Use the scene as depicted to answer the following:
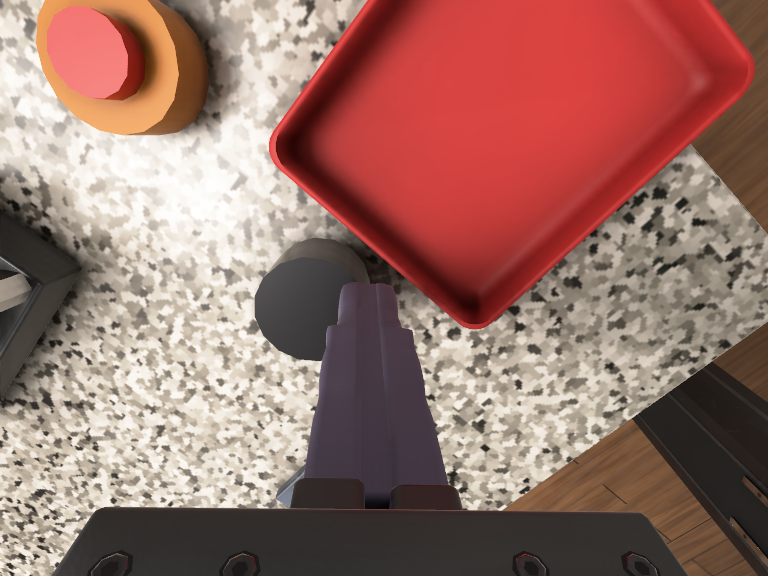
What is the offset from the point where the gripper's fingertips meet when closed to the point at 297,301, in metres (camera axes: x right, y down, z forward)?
(-0.029, 0.000, 0.000)

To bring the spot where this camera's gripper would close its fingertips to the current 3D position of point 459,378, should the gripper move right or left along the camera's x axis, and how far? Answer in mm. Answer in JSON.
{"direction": "right", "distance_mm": 47}

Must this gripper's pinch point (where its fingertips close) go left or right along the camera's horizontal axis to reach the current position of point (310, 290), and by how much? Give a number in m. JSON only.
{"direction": "left", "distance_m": 0.023}

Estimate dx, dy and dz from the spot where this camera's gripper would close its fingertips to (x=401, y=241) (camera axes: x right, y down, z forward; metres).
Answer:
(0.015, -0.027, 0.020)

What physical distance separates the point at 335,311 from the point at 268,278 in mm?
30

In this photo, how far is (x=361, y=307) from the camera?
0.14 metres

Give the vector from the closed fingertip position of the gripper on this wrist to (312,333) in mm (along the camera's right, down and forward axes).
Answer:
(-24, 14, 5)

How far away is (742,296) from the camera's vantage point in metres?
0.19

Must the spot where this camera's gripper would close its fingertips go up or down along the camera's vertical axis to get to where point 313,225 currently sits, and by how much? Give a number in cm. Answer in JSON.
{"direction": "up", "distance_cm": 3.5}

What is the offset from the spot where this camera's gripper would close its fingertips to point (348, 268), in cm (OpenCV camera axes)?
(-0.8, -1.4, -0.1)

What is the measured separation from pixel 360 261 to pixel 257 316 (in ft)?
0.17

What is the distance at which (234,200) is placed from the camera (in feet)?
0.62

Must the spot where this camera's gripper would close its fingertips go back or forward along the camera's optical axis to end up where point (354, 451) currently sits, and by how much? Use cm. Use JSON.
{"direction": "back", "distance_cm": 8.7}

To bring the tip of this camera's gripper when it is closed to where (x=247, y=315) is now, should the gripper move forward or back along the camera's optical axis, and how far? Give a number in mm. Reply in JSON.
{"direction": "forward", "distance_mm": 41}

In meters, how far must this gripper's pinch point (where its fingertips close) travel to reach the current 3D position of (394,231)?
0.04

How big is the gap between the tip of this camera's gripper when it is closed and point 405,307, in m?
0.04

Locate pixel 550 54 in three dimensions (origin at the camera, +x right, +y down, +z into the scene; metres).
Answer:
(0.066, -0.092, 0.159)

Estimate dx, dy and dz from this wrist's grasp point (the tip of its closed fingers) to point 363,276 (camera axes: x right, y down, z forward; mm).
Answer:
(-2, -11, 13)

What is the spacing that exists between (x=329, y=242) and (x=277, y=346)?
52mm

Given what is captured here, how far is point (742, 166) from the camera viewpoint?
102.3 centimetres
